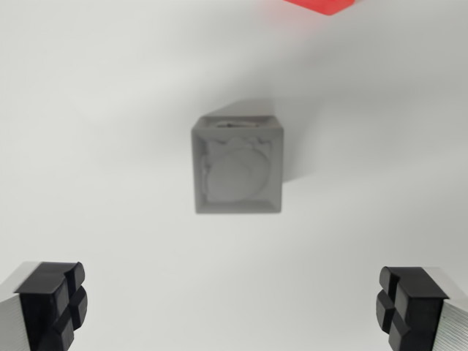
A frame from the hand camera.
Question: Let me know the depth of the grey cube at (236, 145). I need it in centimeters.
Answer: Roughly 21.9 cm from the viewpoint.

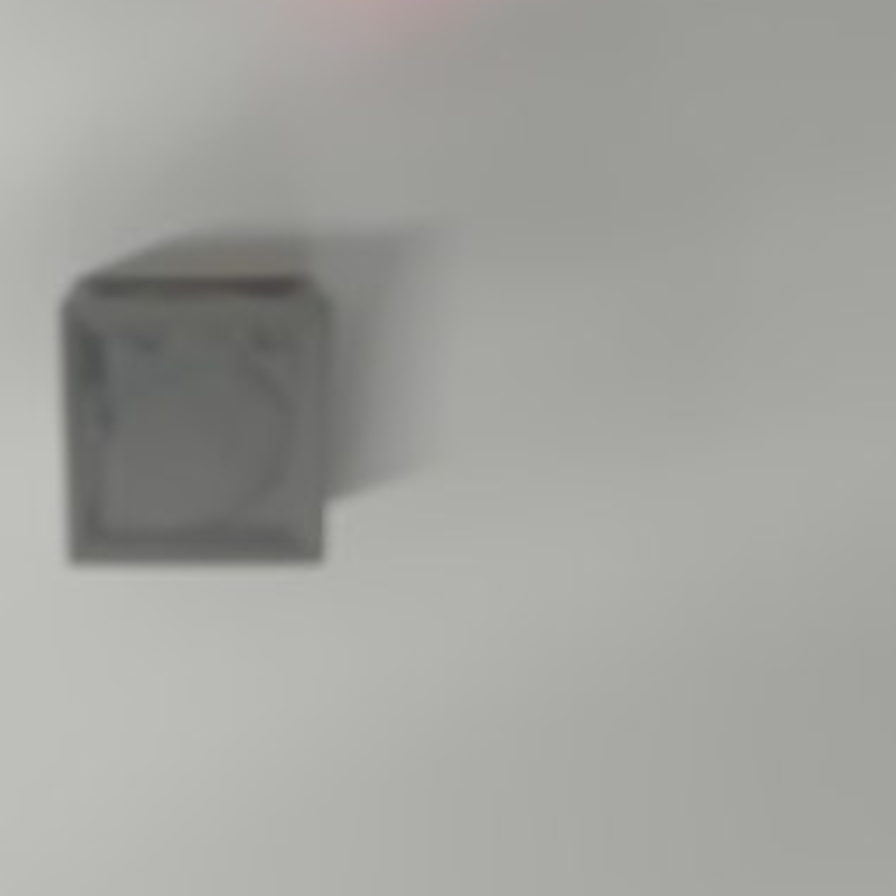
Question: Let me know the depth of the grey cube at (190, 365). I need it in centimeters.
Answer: Roughly 35.5 cm from the viewpoint.

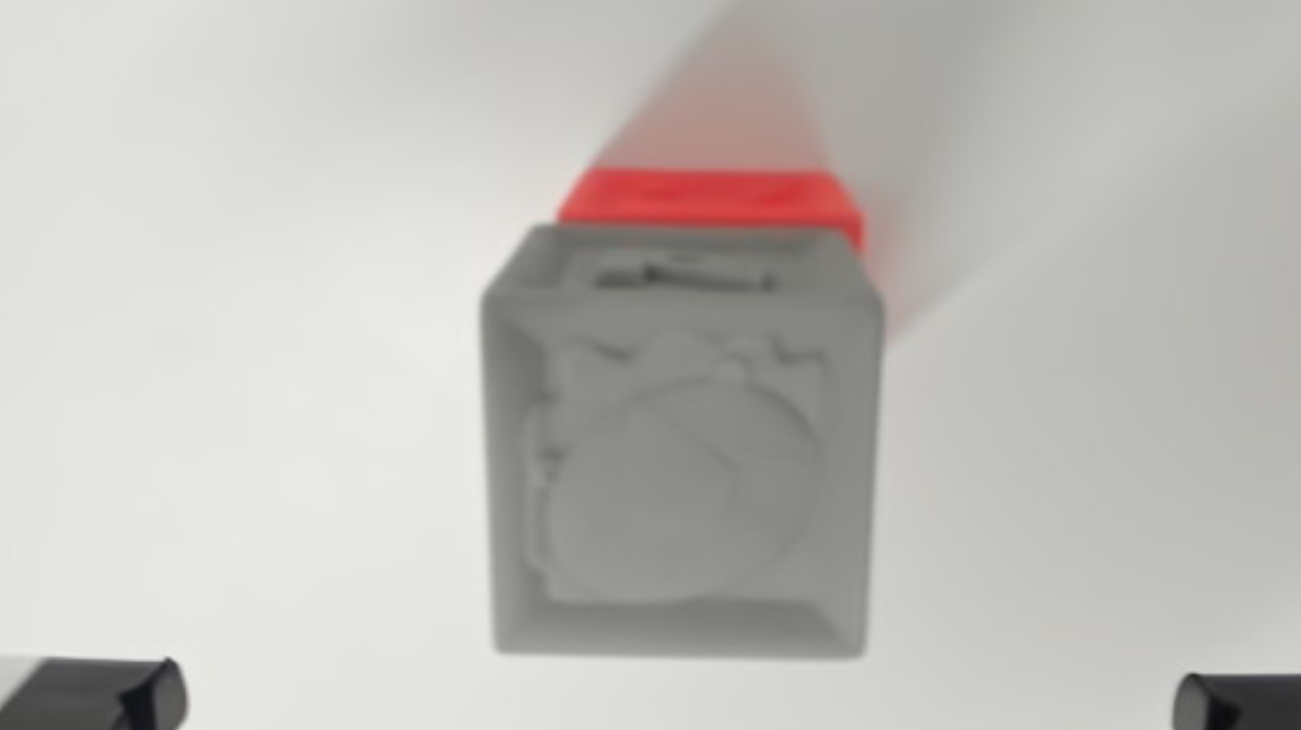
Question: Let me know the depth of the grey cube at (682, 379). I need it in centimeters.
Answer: Roughly 16.8 cm from the viewpoint.

